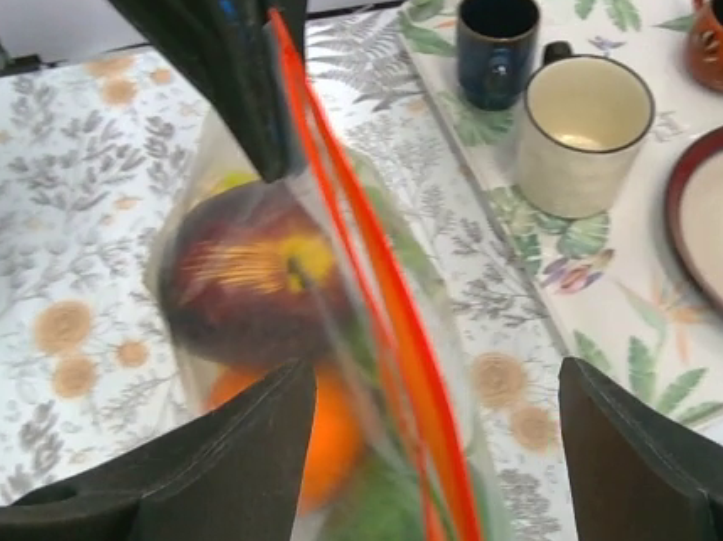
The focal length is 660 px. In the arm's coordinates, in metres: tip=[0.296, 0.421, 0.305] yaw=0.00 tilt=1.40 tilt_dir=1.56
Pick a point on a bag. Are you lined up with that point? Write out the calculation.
Bag: pixel (302, 265)
Going straight down, the gripper lands at: (430, 419)
Offset right in the image ≈ -0.042 m
Offset up in the image ≈ 0.058 m
Image right, in the arm's axes = (cos(yaw), sin(yaw)) = (cos(0.00), sin(0.00)) = (1.000, 0.000)
Image up, in the arm's axes = (-sin(yaw), cos(yaw)) = (0.000, 1.000)
Move = offset right × image right + offset up × image up = -0.042 × (1.000, 0.000) + 0.058 × (0.000, 1.000) = (-0.042, 0.058) m
Target = tip + move = (0.296, 0.421) + (-0.042, 0.058) = (0.254, 0.479) m
Distance to move = √((-0.042)² + 0.058²) = 0.072 m
Lined up (within 0.02 m)? 0.072 ≥ 0.02, so no
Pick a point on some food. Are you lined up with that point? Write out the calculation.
Food: pixel (250, 282)
Going straight down, the gripper lands at: (430, 419)
Offset right in the image ≈ -0.061 m
Offset up in the image ≈ 0.056 m
Image right, in the arm's axes = (cos(yaw), sin(yaw)) = (cos(0.00), sin(0.00)) = (1.000, 0.000)
Image up, in the arm's axes = (-sin(yaw), cos(yaw)) = (0.000, 1.000)
Move = offset right × image right + offset up × image up = -0.061 × (1.000, 0.000) + 0.056 × (0.000, 1.000) = (-0.061, 0.056) m
Target = tip + move = (0.296, 0.421) + (-0.061, 0.056) = (0.235, 0.477) m
Distance to move = √((-0.061)² + 0.056²) = 0.083 m
Lined up (within 0.02 m)? 0.083 ≥ 0.02, so no
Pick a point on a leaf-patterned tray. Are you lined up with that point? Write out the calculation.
Leaf-patterned tray: pixel (626, 310)
Going straight down, the gripper lands at: (430, 419)
Offset right in the image ≈ 0.145 m
Offset up in the image ≈ 0.168 m
Image right, in the arm's axes = (cos(yaw), sin(yaw)) = (cos(0.00), sin(0.00)) = (1.000, 0.000)
Image up, in the arm's axes = (-sin(yaw), cos(yaw)) = (0.000, 1.000)
Move = offset right × image right + offset up × image up = 0.145 × (1.000, 0.000) + 0.168 × (0.000, 1.000) = (0.145, 0.168) m
Target = tip + move = (0.296, 0.421) + (0.145, 0.168) = (0.441, 0.589) m
Distance to move = √(0.145² + 0.168²) = 0.222 m
Lined up (within 0.02 m)? 0.222 ≥ 0.02, so no
